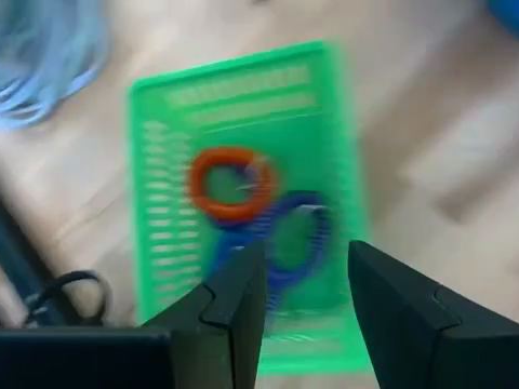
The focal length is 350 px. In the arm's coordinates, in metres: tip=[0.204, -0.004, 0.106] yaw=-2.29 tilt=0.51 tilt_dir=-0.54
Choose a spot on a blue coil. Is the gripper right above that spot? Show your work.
Blue coil: at (293, 243)
Going straight down, the gripper lands at: (307, 255)
Error right in the image ≈ -0.009 m
Error up in the image ≈ 0.007 m
Image right, in the arm's axes = (cos(yaw), sin(yaw)) = (cos(-2.29), sin(-2.29)) = (-0.659, -0.752)
Image up, in the arm's axes = (-sin(yaw), cos(yaw)) = (0.752, -0.659)
Move = error right × image right + error up × image up = -0.009 × (-0.659, -0.752) + 0.007 × (0.752, -0.659) = (0.011, 0.002) m
New position = tip + move = (0.204, -0.004) + (0.011, 0.002) = (0.215, -0.002) m
Distance to move = √(0.011² + 0.002²) = 0.011 m
Lined up (within 0.02 m)? 0.011 < 0.02, so yes
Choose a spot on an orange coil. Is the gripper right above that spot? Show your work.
Orange coil: at (230, 185)
Going straight down, the gripper lands at: (307, 255)
Error right in the image ≈ -0.048 m
Error up in the image ≈ 0.044 m
Image right, in the arm's axes = (cos(yaw), sin(yaw)) = (cos(-2.29), sin(-2.29)) = (-0.659, -0.752)
Image up, in the arm's axes = (-sin(yaw), cos(yaw)) = (0.752, -0.659)
Move = error right × image right + error up × image up = -0.048 × (-0.659, -0.752) + 0.044 × (0.752, -0.659) = (0.065, 0.007) m
New position = tip + move = (0.204, -0.004) + (0.065, 0.007) = (0.269, 0.003) m
Distance to move = √(0.065² + 0.007²) = 0.065 m
Lined up (within 0.02 m)? 0.065 ≥ 0.02, so no
